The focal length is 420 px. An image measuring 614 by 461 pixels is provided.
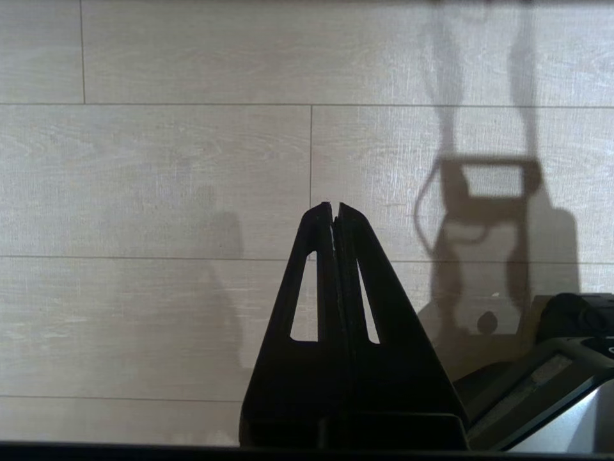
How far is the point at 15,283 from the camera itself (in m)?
0.542

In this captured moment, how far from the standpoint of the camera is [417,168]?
1.730 feet

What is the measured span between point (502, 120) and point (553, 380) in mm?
320

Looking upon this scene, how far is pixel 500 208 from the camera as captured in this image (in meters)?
0.534

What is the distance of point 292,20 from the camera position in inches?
19.93

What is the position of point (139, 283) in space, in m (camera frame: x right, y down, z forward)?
(-0.221, 0.069, 0.542)

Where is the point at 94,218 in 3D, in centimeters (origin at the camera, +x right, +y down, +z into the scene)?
(-27.7, -1.7, 53.3)

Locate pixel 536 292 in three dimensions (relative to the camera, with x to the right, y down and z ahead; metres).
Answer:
(0.301, 0.081, 0.547)

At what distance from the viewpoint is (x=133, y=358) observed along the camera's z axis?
553 millimetres

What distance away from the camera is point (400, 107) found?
0.518m

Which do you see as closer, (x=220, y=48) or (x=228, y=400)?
(x=220, y=48)

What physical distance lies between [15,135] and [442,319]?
60.2 cm

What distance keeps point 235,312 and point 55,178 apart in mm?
291

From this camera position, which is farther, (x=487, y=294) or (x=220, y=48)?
(x=487, y=294)

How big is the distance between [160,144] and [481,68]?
0.410 m

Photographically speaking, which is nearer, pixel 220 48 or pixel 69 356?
pixel 220 48

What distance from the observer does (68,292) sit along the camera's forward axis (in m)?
0.544

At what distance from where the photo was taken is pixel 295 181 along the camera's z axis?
20.82 inches

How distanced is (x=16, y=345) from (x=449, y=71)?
672mm

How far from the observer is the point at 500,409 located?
0.355 metres

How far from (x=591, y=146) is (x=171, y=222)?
21.20 inches
